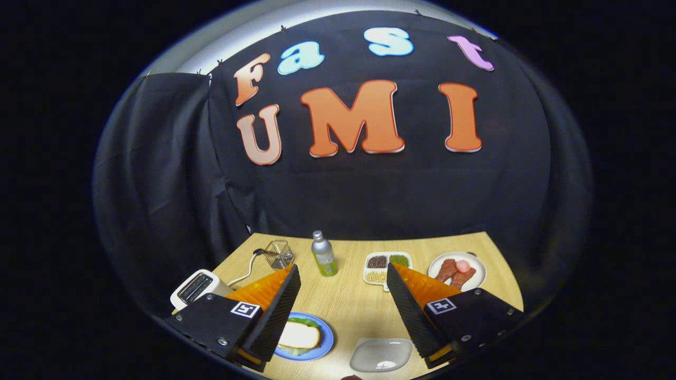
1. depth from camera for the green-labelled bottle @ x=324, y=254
47.0 cm
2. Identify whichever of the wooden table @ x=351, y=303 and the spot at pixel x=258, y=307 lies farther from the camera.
The wooden table @ x=351, y=303
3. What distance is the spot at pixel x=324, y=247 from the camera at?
47.1 cm
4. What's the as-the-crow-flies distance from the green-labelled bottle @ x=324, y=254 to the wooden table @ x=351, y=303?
18.7 cm
